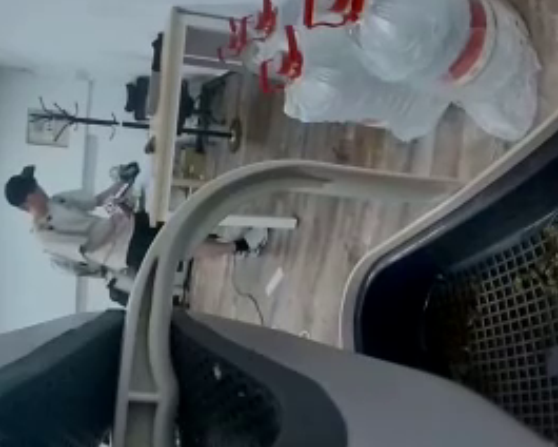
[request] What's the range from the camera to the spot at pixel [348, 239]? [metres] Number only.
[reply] 1.32
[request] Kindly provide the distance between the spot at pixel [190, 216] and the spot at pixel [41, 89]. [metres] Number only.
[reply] 3.33
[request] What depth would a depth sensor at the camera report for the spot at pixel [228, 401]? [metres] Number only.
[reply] 0.08
